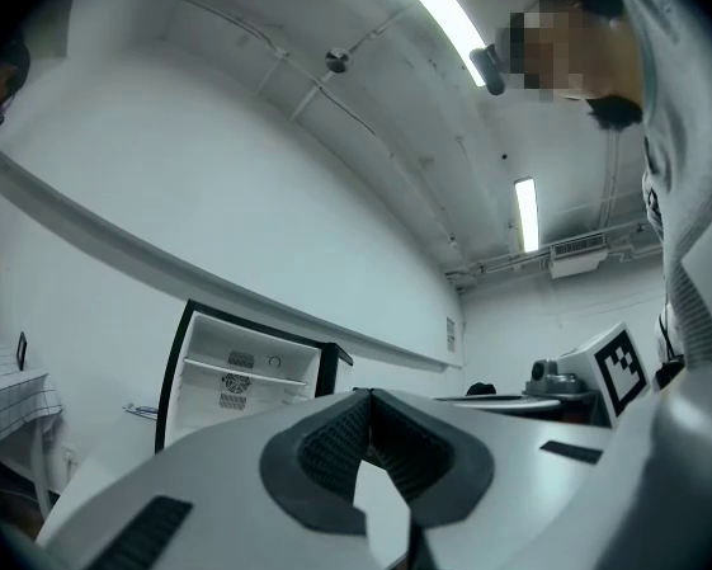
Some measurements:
sensor-to-point at column 452, row 335 distance: 2.9 m
the point at column 444, row 348 depth beyond the point at column 245, row 177: 1.5 m
farther from viewpoint the point at column 340, row 314 vs the point at column 503, row 159: the point at column 503, row 159
the point at column 385, row 224 z-depth: 2.2 m
lens-to-point at column 364, row 334 distance: 1.5 m
point-to-point distance the point at column 503, row 159–the point at column 364, row 334: 2.5 m
